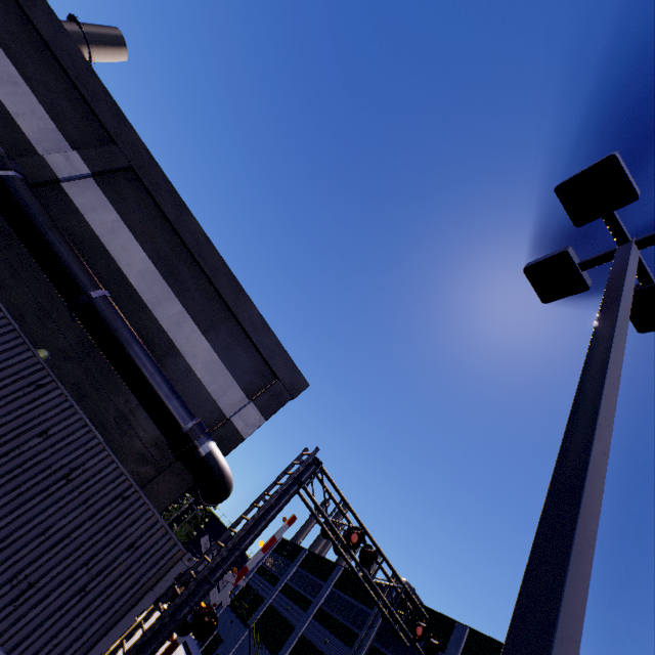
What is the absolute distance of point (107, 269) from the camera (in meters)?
11.3

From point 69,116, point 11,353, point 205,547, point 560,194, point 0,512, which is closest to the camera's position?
point 560,194

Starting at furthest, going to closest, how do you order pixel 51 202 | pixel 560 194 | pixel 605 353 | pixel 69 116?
pixel 69 116
pixel 51 202
pixel 560 194
pixel 605 353

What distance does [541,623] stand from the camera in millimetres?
1340

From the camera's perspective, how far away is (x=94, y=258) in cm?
1119

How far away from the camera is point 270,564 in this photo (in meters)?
45.7

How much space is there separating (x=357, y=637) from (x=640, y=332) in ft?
119

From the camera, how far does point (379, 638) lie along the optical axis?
91.1 ft

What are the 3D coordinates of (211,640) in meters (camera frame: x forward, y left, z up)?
(39.50, 14.01, -37.71)

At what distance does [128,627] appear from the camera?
5488 millimetres

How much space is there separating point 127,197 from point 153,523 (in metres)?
11.5

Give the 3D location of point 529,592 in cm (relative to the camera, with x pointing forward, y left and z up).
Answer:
(146, -90, -118)

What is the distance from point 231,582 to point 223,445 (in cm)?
402

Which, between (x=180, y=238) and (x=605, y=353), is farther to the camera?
(x=180, y=238)

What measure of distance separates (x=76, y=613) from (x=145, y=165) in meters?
13.8

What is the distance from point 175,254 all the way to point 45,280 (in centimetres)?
409

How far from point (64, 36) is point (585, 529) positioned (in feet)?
65.9

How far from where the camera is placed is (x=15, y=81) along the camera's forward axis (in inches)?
452

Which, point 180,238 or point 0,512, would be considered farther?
point 180,238

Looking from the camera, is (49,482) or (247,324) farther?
(247,324)

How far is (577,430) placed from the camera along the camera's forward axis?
6.89 feet

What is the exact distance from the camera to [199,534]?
61.4m

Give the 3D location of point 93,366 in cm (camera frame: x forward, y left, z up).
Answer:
(1027, 733, -124)
